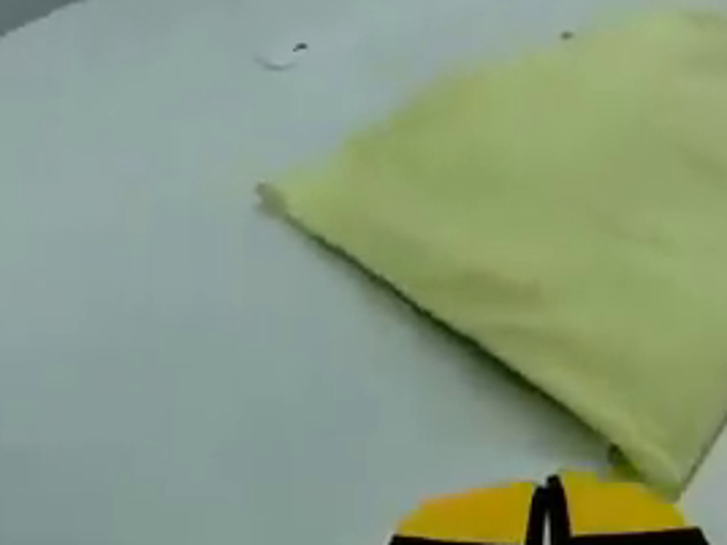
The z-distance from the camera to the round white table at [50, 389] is 21 cm.
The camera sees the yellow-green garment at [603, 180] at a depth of 23 cm.
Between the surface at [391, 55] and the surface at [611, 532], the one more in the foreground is the surface at [611, 532].
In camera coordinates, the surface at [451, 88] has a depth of 31 cm.
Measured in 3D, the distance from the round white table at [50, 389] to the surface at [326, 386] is 12 cm.
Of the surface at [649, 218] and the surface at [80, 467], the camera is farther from the surface at [649, 218].
